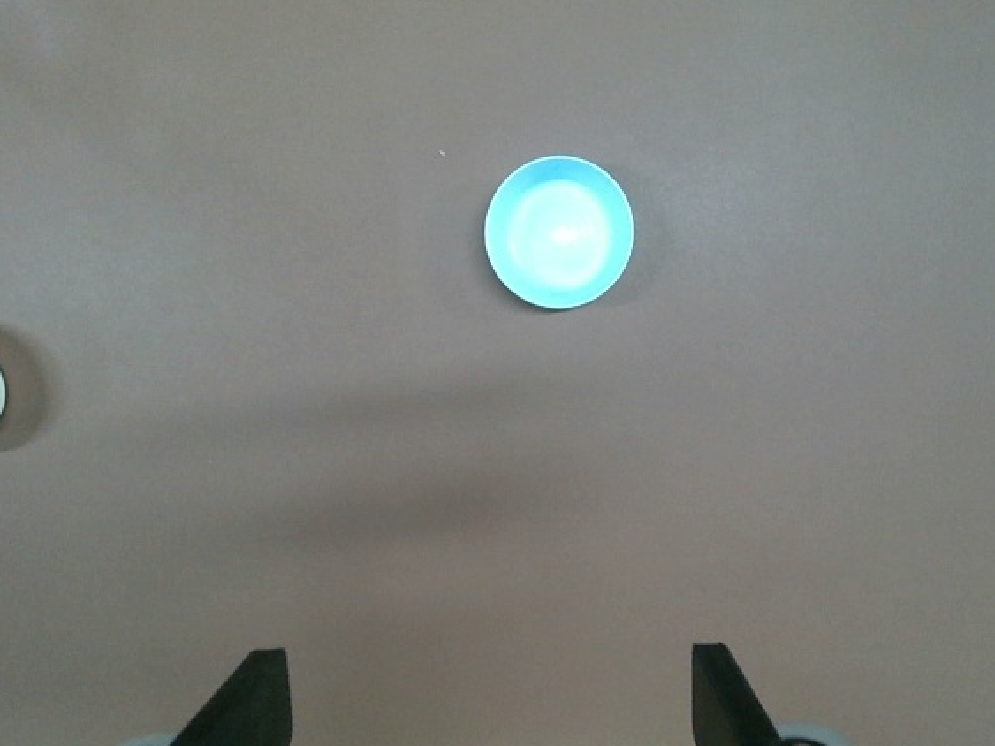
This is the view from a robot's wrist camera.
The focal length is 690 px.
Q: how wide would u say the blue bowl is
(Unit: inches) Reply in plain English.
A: Edge to edge, the blue bowl spans 4.9 in.
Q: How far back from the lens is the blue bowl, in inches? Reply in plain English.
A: The blue bowl lies at roughly 23.1 in from the camera.
